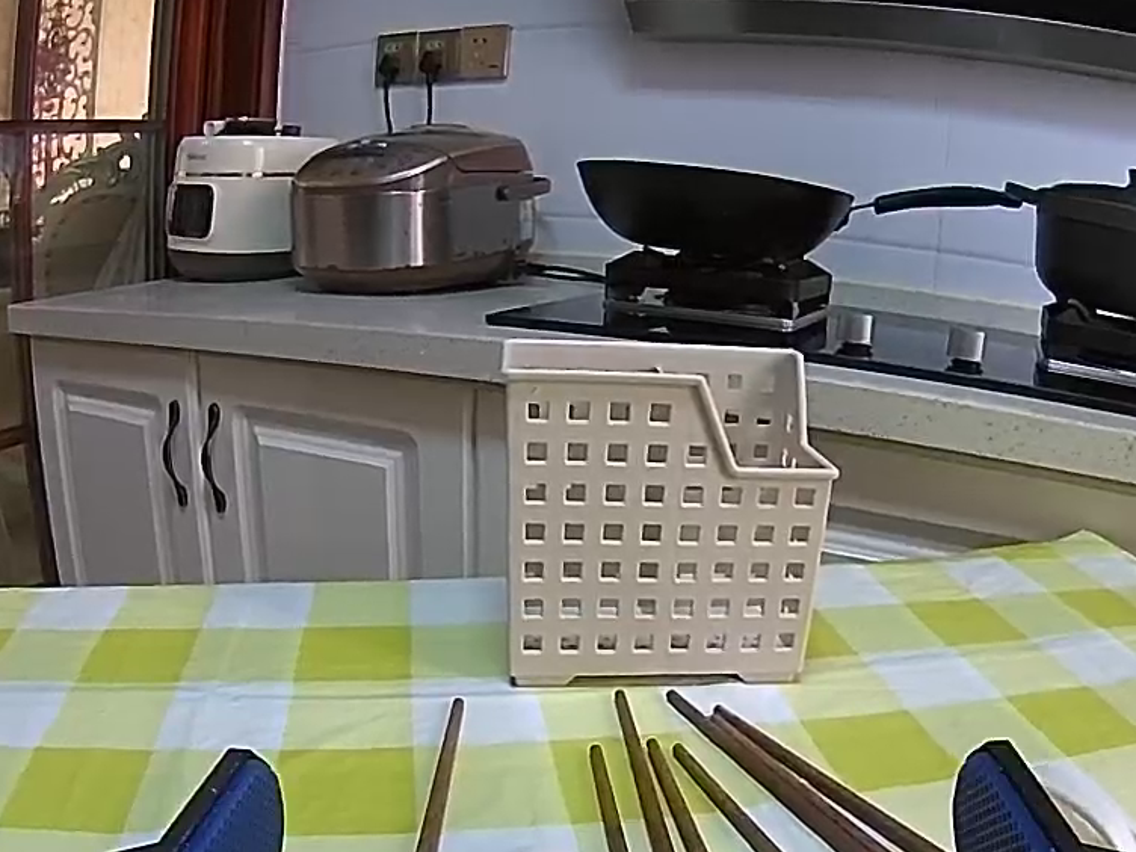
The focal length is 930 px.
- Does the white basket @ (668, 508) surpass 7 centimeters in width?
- yes
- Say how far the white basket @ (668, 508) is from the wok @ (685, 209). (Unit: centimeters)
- 58.8 centimeters
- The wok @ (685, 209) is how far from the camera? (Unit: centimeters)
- 89.9 centimeters
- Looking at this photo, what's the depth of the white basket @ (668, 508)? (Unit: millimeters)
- 398 millimeters
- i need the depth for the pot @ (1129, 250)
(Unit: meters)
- 0.756 meters
